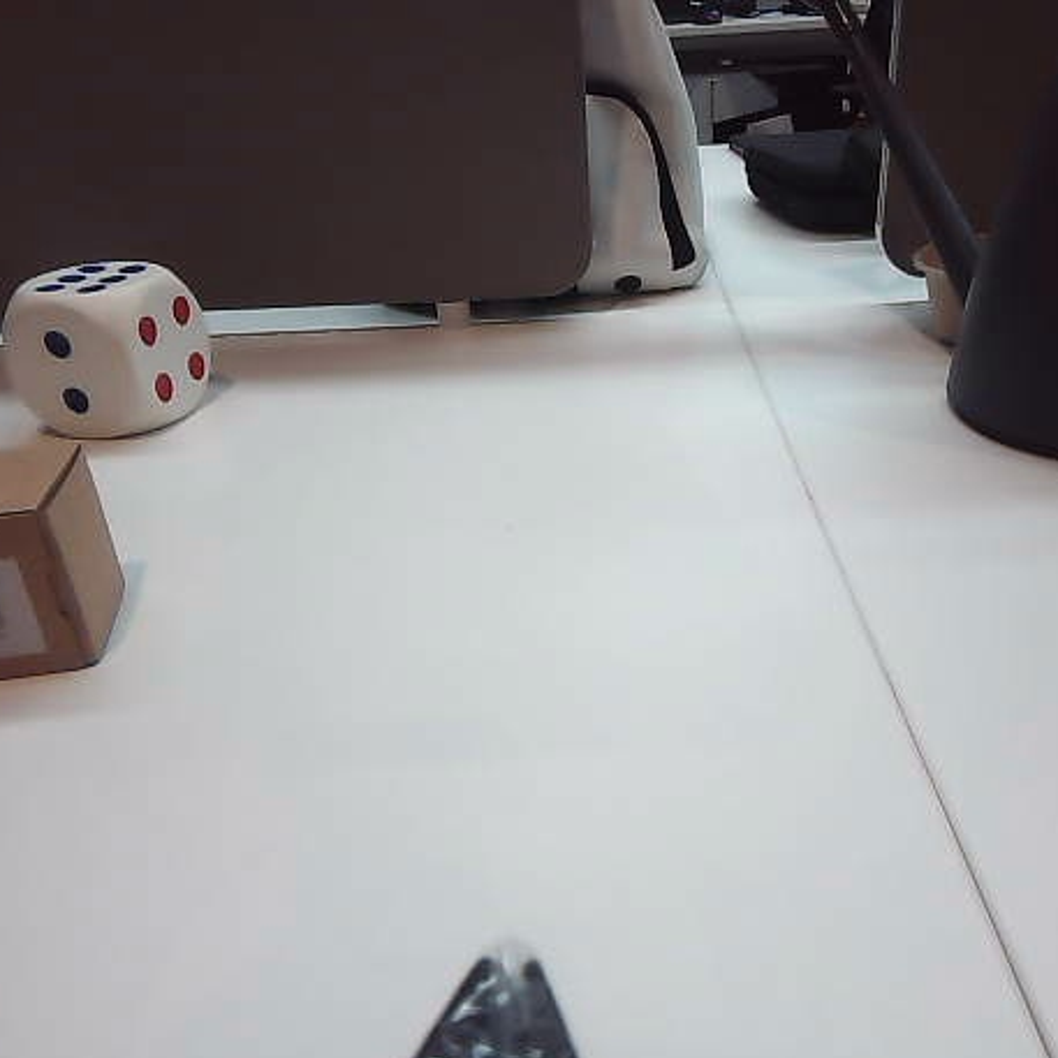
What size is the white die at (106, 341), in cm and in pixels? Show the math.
Actual size ≈ 10.0 cm
Endpoints: (106, 262), (106, 436)
Size in pixels = 436 - 262 = 174 px
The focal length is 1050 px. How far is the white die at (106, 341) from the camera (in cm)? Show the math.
Depth = focal length * actual size / size in pixels = 1050 * 10.0 / 174 = 60.3 cm
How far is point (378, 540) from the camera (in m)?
0.48
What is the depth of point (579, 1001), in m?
0.26
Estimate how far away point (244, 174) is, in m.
0.69
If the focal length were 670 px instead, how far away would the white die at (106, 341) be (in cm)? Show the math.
Depth = focal length * actual size / size in pixels = 670 * 10.0 / 174 = 38.5 cm
